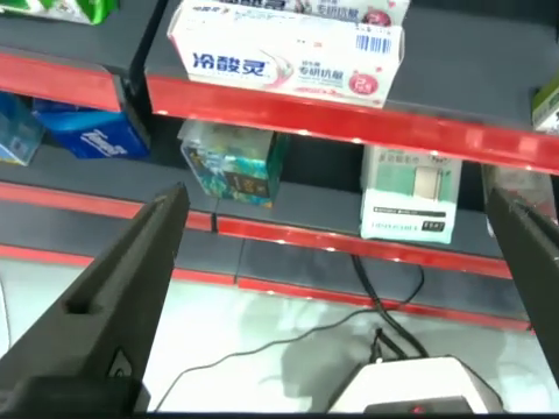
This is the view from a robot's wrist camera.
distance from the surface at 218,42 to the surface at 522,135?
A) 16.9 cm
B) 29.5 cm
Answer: B)
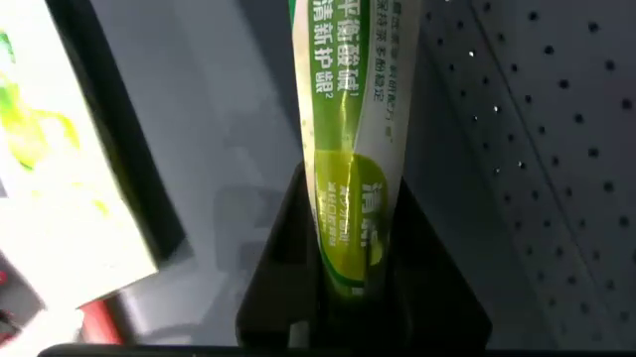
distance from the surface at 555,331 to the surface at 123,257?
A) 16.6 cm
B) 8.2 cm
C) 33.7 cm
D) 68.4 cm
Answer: C)
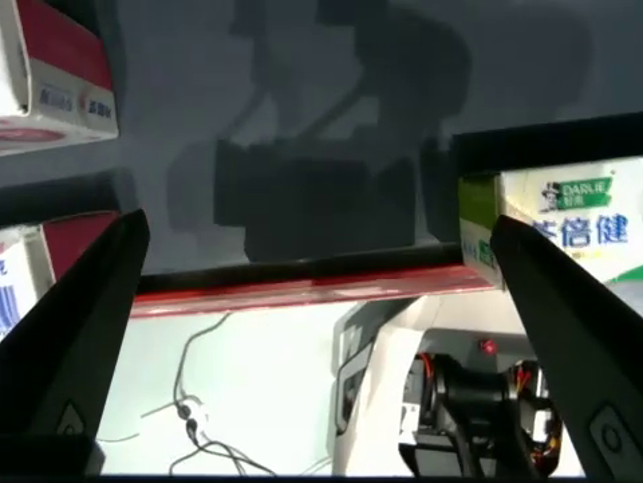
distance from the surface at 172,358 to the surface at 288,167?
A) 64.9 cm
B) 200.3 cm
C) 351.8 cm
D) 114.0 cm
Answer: D)
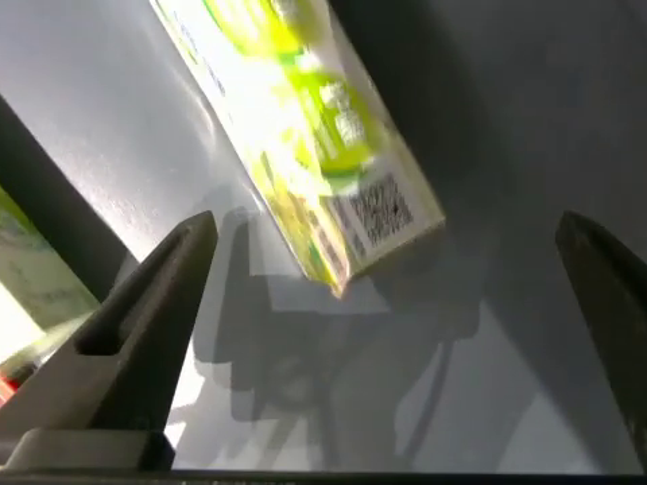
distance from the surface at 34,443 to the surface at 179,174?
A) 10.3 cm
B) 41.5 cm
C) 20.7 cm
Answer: A)
